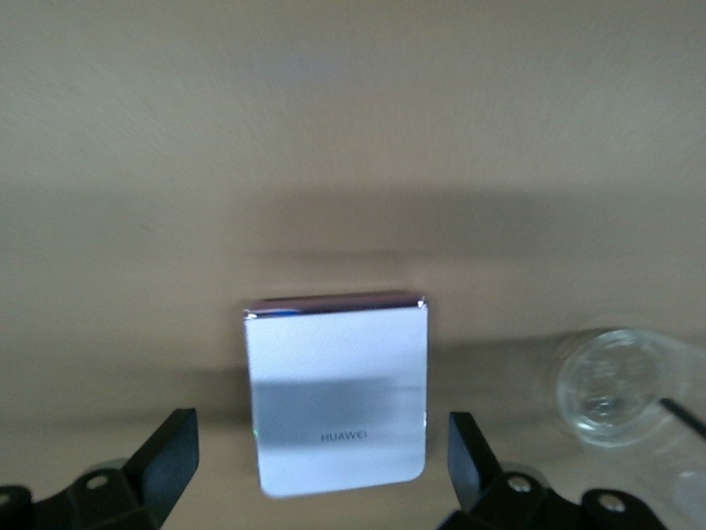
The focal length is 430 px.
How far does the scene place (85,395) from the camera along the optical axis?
188 mm

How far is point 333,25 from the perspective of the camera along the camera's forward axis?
16.4cm

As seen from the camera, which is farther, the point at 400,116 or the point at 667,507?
the point at 667,507

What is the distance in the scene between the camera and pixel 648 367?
21.2 centimetres

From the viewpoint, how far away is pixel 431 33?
0.551ft

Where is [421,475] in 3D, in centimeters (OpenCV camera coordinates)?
(3.4, 10.6, 21.6)

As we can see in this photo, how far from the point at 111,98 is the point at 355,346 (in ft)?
0.453

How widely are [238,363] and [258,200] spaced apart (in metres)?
0.074

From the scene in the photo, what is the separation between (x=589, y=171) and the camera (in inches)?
7.35

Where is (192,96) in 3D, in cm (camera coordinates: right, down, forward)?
(-6.4, -6.6, 16.5)

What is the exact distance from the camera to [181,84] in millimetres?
164

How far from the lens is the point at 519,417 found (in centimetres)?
21.2

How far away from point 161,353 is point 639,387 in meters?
0.232

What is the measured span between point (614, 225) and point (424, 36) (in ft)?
0.391

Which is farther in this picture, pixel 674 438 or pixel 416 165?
pixel 674 438

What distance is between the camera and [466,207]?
185 millimetres
